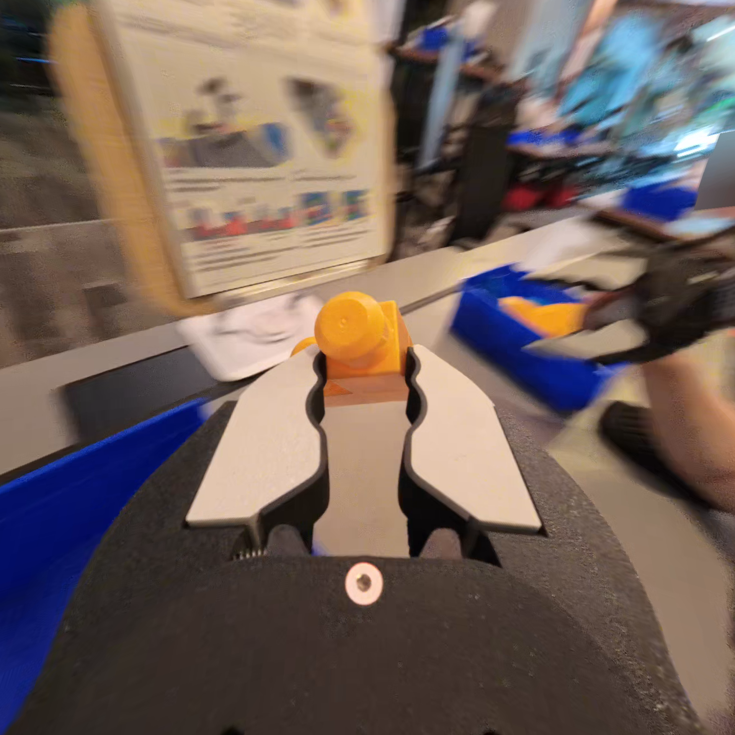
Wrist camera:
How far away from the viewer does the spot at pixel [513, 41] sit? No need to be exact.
around 490cm
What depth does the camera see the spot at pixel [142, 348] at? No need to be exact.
around 44cm
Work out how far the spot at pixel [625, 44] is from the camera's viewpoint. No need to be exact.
around 441cm
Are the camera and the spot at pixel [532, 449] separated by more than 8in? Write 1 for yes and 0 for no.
0
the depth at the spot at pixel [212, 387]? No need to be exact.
around 42cm
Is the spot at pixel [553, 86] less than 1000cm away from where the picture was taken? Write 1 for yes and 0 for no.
1
